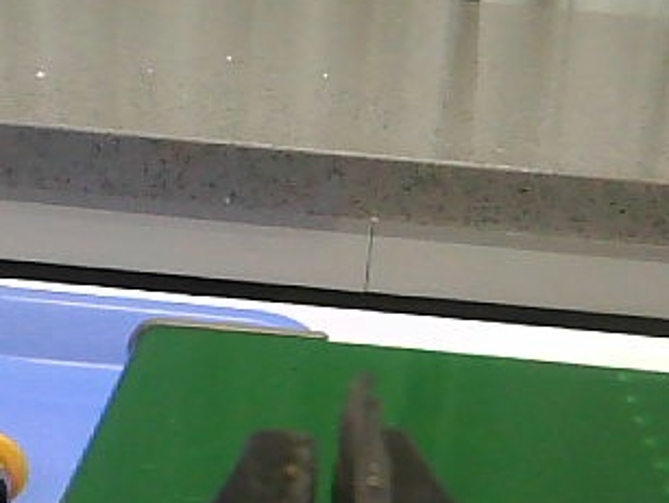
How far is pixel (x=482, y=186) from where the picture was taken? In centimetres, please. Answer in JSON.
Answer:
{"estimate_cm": 60.1}
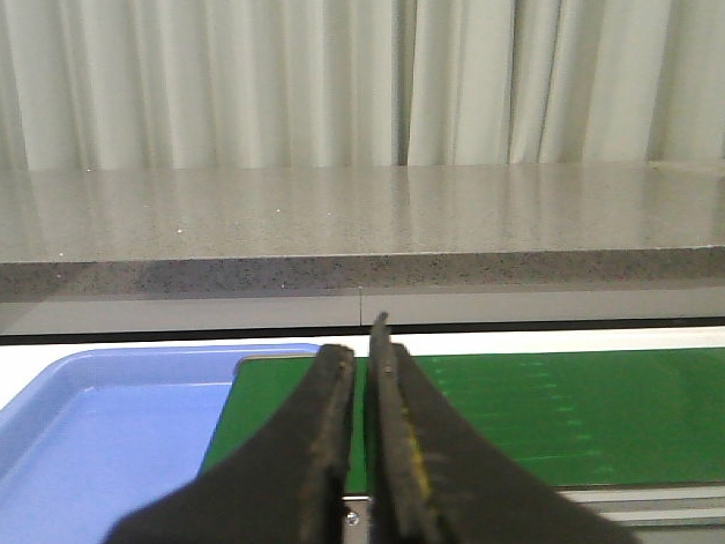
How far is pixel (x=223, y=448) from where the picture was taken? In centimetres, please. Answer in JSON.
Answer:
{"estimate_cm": 34.6}
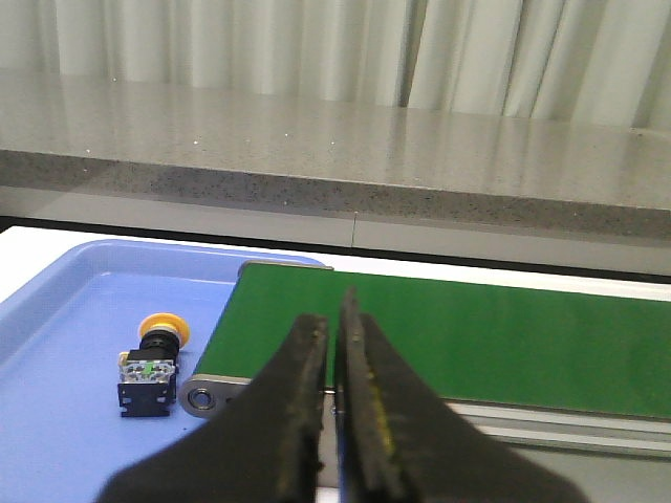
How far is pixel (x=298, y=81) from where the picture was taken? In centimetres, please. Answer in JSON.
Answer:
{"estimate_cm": 111.7}
